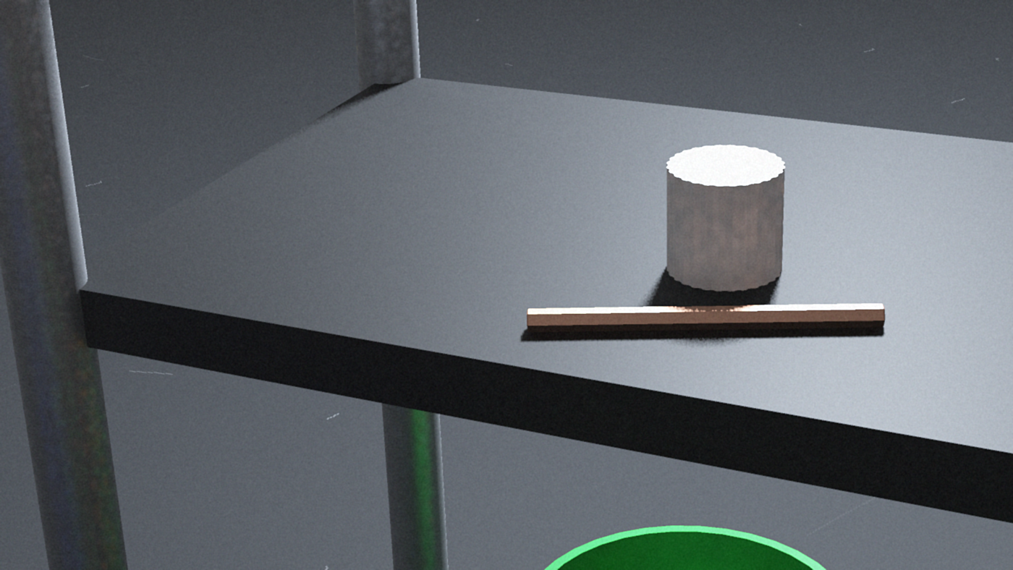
For the spot at [98, 41] and the spot at [715, 427], whose distance to the camera is larger?
1. the spot at [715, 427]
2. the spot at [98, 41]

2

Could you estimate how far the cap at [725, 217] is from the camera?
1. 24.7 cm
2. 40.4 cm
3. 66.3 cm

2

For the log: distance between the spot at [98, 41] and the cap at [725, 217]?
1. 107.5 cm
2. 74.3 cm

1

The spot at [435, 515] and the spot at [275, 409]: which one is nearer to the camera?
1. the spot at [435, 515]
2. the spot at [275, 409]

1

Out of the spot at [151, 315] and the spot at [687, 535], which one is the farther away?
1. the spot at [687, 535]
2. the spot at [151, 315]

1

